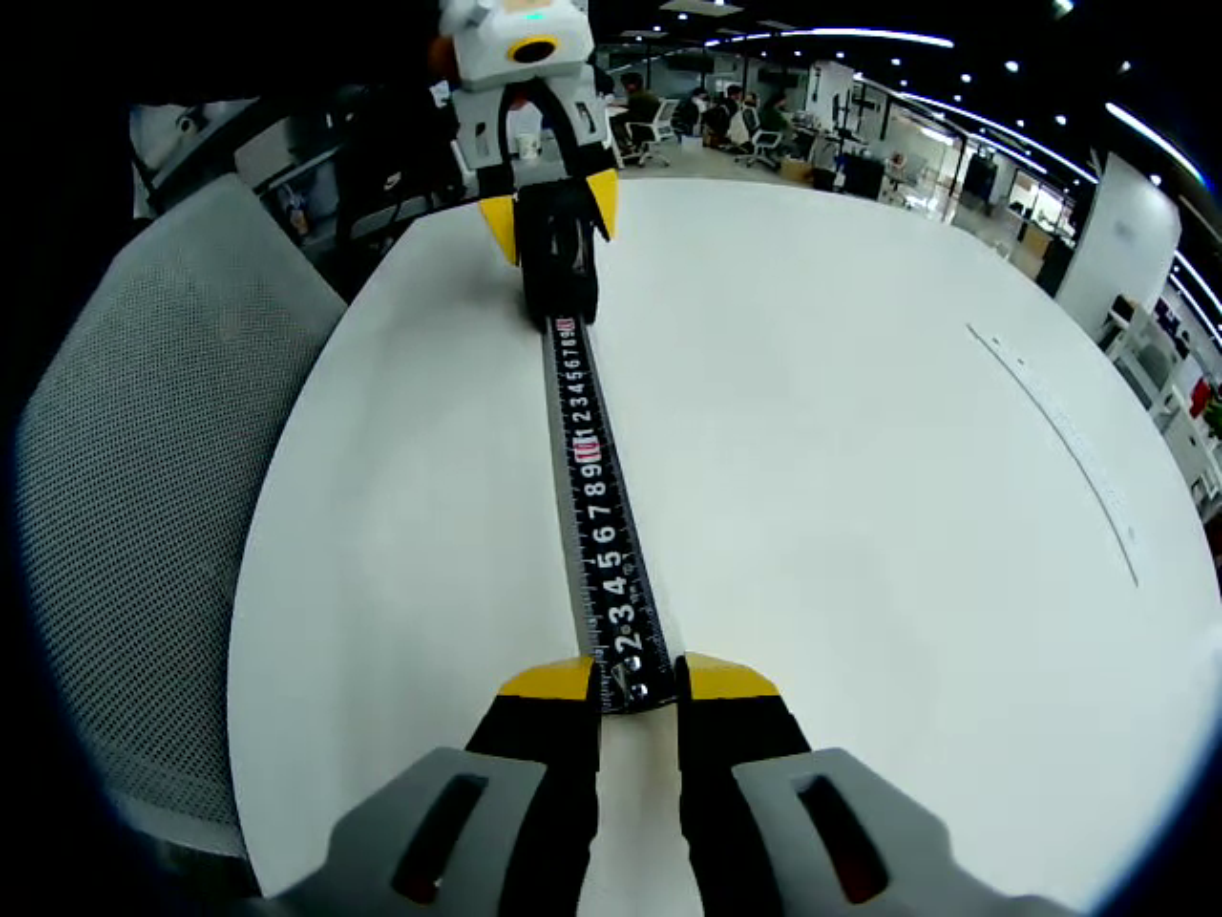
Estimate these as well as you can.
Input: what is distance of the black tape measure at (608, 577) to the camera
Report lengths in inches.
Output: about 5.3 in
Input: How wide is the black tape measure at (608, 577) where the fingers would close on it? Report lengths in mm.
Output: about 26 mm
